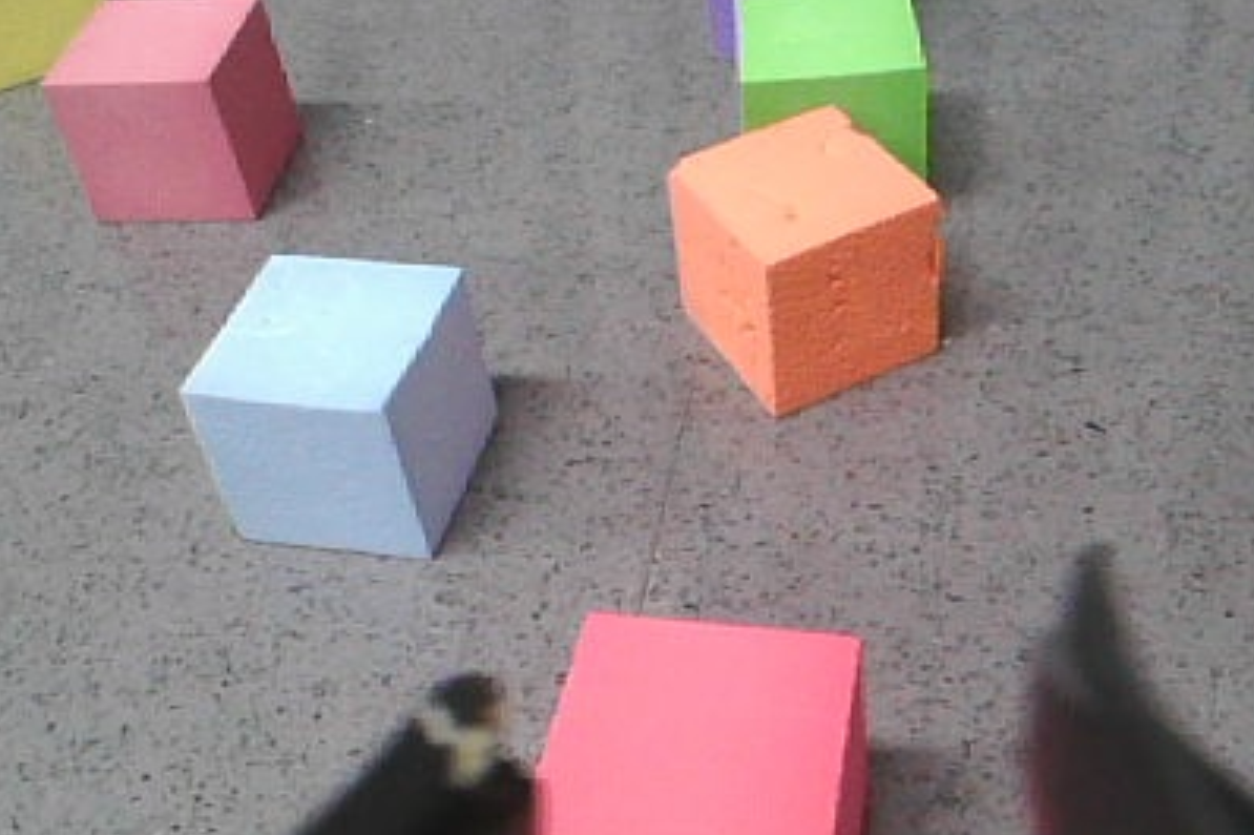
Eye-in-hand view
[request] If the plain blue block near (341, 404) is towed to the right on screen, is it being pulled toward the pink cube near (704, 767)?
[A] no
[B] yes
[reply] B
[request] Would a block dropped immediately to the image-left of the plain blue block near (341, 404) crowd the space between the plain blue block near (341, 404) and the pink cube near (704, 767)?
[A] yes
[B] no
[reply] B
